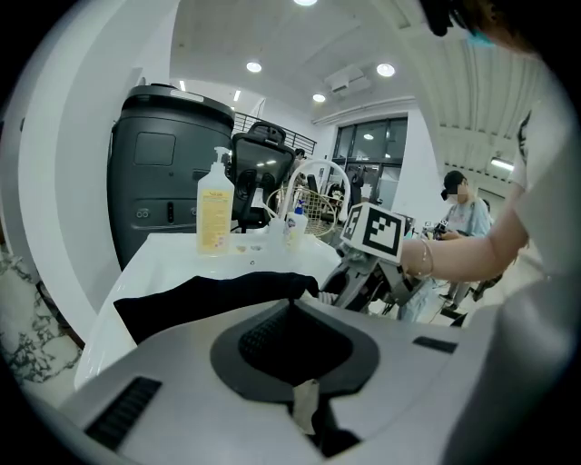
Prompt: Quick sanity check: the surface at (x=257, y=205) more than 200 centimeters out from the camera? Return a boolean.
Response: false

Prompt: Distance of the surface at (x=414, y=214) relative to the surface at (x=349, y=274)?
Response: I'd say 432.3 centimeters.

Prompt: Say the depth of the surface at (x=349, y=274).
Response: Estimated at 17.7 centimeters.

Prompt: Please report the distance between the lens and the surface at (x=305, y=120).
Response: Roughly 518.3 centimeters.

